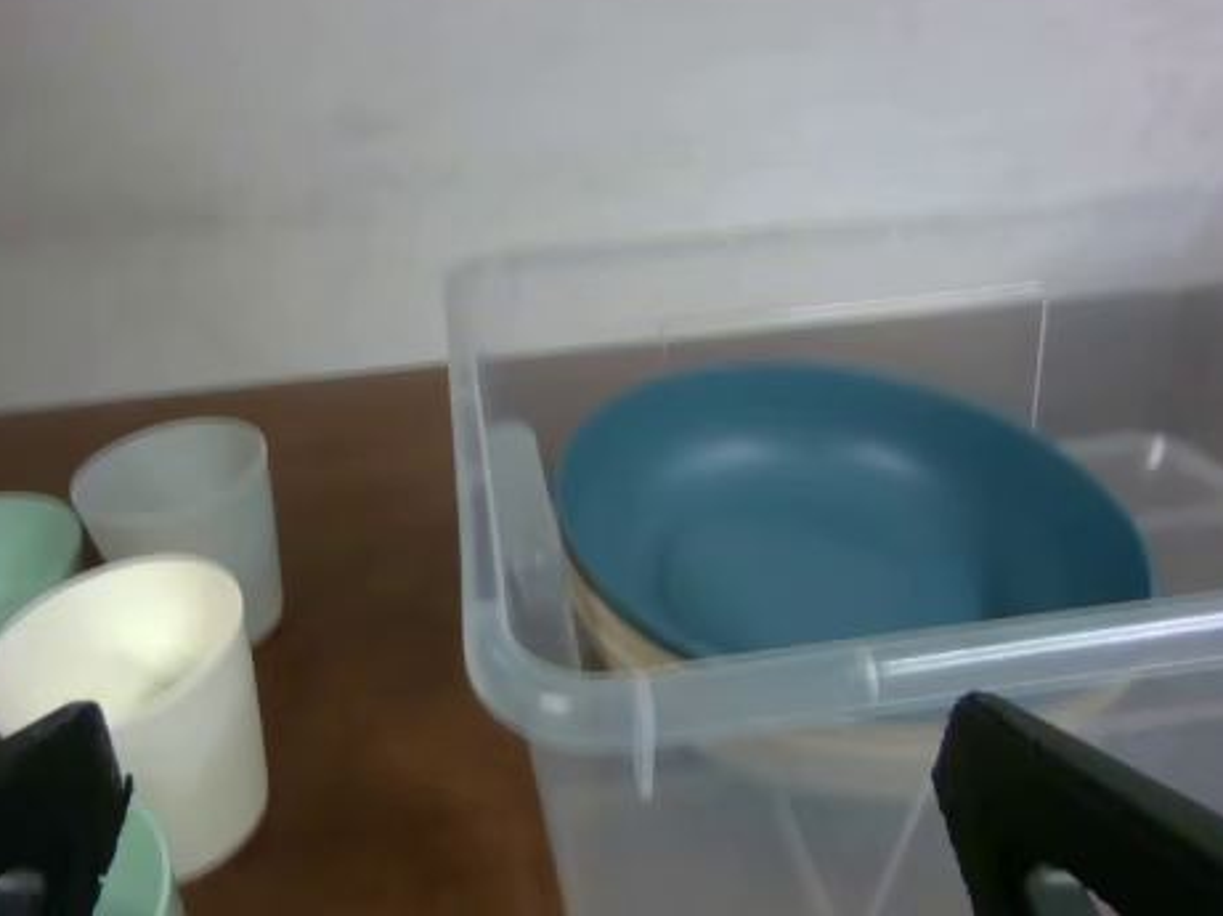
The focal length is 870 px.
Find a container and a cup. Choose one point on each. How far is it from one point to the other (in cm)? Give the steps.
Container: pixel (1158, 319), depth ≈ 42.8 cm
Cup: pixel (126, 641), depth ≈ 29.4 cm
Offset in the image plane ≈ 47.0 cm
Depth offset = 42.8 - 29.4 = 13.4 cm
Total distance = √(offset in the image plane² + depth offset²) = √(47.0² + 13.4²) = 48.9 cm
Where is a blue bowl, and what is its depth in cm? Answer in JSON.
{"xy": [805, 503], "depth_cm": 37.8}
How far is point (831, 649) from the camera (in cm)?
15.7
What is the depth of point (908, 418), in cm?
37.8
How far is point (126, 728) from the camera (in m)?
0.23
